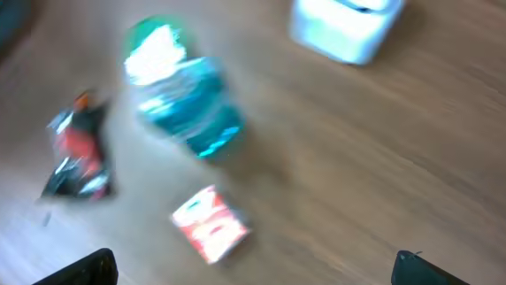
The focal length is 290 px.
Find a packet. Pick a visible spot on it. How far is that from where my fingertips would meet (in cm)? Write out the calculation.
Where the fingertips would meet: pixel (253, 264), depth ≈ 9.5 cm
Packet: pixel (209, 225), depth ≈ 31.5 cm
Ahead = object depth − fingertip depth = 31.5 − 9.5 = 22.0 cm
Right of the fingertips ≈ -5.0 cm
Down from the fingertips ≈ 3.8 cm
Distance = √(ahead² + right² + down²) = √(22.0² + (-5.0)² + 3.8²) = 22.9 cm
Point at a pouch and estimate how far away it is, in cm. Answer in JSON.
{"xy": [79, 154], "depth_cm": 35.5}
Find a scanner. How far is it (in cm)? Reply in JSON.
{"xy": [346, 22], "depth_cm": 31.2}
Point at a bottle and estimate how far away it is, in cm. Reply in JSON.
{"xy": [191, 106], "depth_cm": 23.8}
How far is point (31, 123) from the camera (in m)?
0.400
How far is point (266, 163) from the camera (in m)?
0.353
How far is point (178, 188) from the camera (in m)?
0.359
